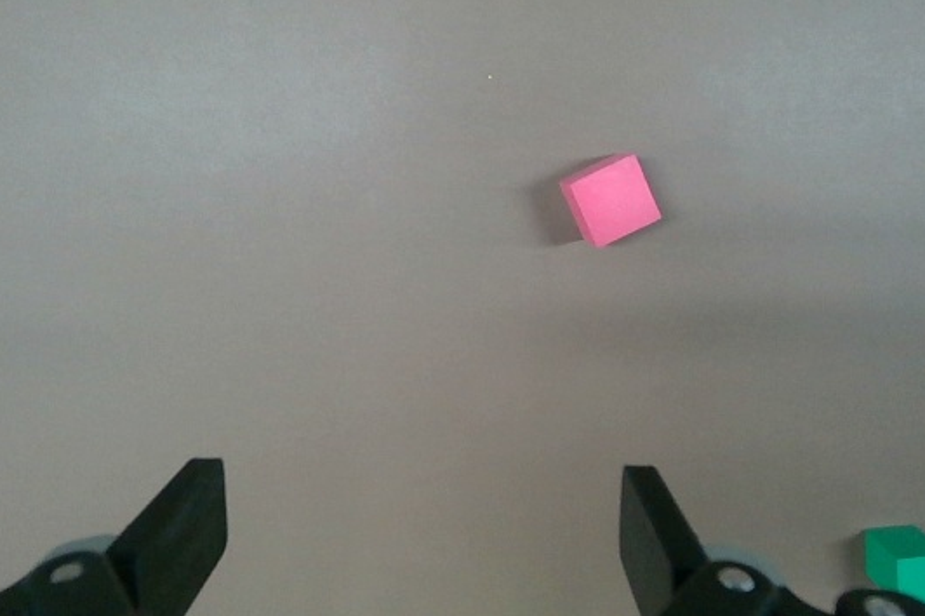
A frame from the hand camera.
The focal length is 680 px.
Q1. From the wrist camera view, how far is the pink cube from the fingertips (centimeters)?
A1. ~42.5 centimetres

